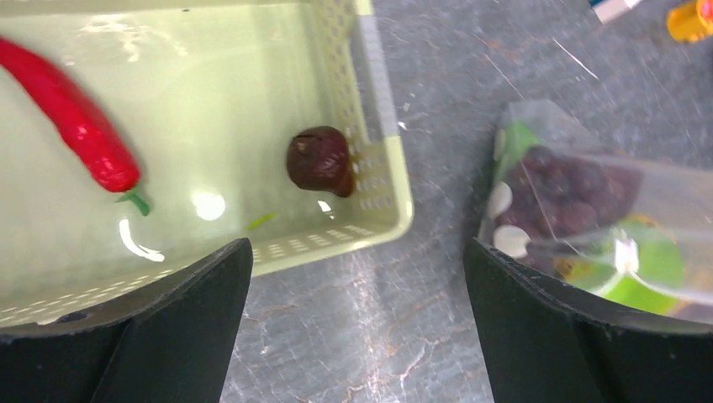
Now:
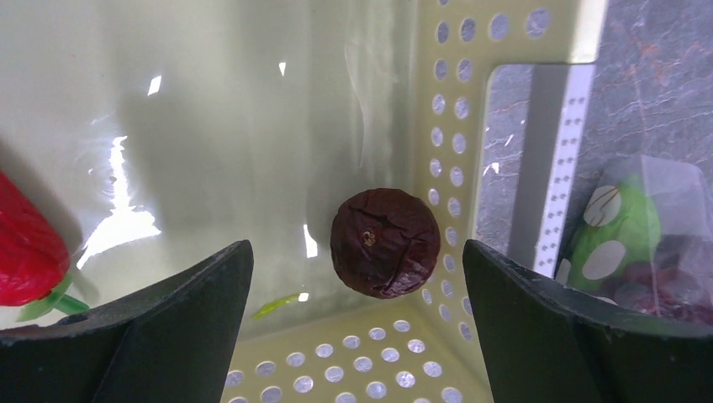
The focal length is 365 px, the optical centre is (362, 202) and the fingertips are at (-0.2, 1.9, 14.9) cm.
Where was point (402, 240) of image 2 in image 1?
[319, 142]
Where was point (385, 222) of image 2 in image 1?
[308, 136]
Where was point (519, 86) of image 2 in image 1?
[400, 73]
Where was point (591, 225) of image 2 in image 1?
[497, 160]
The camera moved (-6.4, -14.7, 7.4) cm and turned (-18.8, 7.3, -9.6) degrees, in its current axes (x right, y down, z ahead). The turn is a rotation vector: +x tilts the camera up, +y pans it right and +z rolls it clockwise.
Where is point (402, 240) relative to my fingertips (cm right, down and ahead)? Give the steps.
Same point in image 1: (319, 142)
Lens distortion: small
Without the rotation = (319, 142) rotated by (18.8, -7.3, 9.6) degrees = (286, -8)
Shift in y = -8 - 240 = -248 px
Pixels from centre = -8 - 202 = -210 px
Depth = (focal length · move down - pixels from centre · move ahead) / shift = (365 · (-14.7) - (-210) · 7.4) / (-248) = (-5365.5 - (-1554)) / (-248) = -3811.5 / (-248) = 15.4 cm
Right of the camera = (x - centre x) · depth / focal length = (402 - 362) · 15.4 / 365 = 1.7 cm
Down from the camera = (y - centre y) · depth / focal length = (240 - 202) · 15.4 / 365 = 1.6 cm
From the fingertips = (right, down, depth) - fingertips = (1.7, 1.6, 15.4) - (-0.2, 1.9, 14.9) = (1.9, -0.3, 0.5) cm
If I closed now, would that point be between the fingertips? yes
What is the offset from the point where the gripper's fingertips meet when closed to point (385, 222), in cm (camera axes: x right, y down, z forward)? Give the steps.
Same point in image 1: (308, 136)
Lens distortion: small
Without the rotation = (308, 136) rotated by (18.8, -7.3, 9.6) degrees = (274, -19)
Shift in y = -19 - 222 = -241 px
Pixels from centre = -19 - 202 = -221 px
Depth = (focal length · move down - pixels from centre · move ahead) / shift = (365 · (-14.7) - (-221) · 7.4) / (-241) = (-5365.5 - (-1635.4)) / (-241) = -3730.1 / (-241) = 15.5 cm
Right of the camera = (x - centre x) · depth / focal length = (385 - 362) · 15.5 / 365 = 1.0 cm
Down from the camera = (y - centre y) · depth / focal length = (222 - 202) · 15.5 / 365 = 0.8 cm
From the fingertips = (right, down, depth) - fingertips = (1.0, 0.8, 15.5) - (-0.2, 1.9, 14.9) = (1.2, -1.1, 0.6) cm
If I closed now, would that point be between the fingertips? maybe
